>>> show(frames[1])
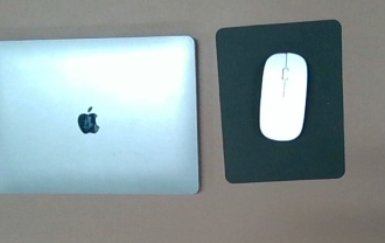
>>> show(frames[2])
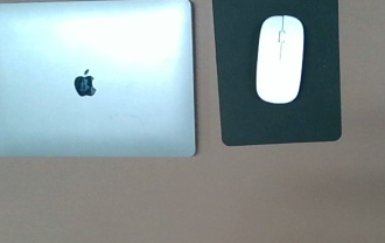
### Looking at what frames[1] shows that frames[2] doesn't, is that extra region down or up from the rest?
up

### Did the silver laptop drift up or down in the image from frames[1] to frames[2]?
up

